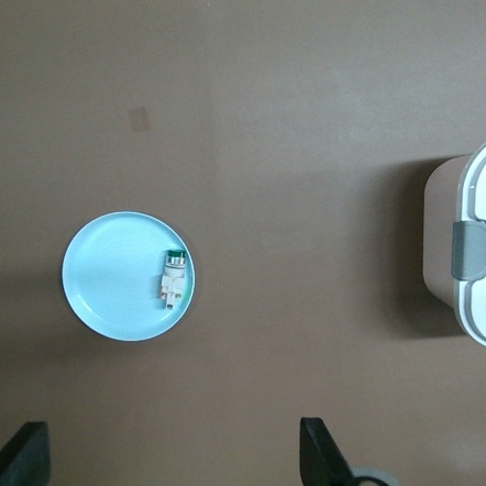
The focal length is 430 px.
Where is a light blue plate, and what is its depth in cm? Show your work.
Location: (116, 255)
Edge pixels: (63, 275), (194, 275)
Apparent span = 194 - 63 = 131 px
True span: about 18.5 cm
Depth = focal length * true span / apparent span = 430 * 18.5 / 131 = 60.7 cm
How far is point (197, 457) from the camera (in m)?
0.669
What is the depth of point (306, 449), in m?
0.139
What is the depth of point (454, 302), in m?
0.475
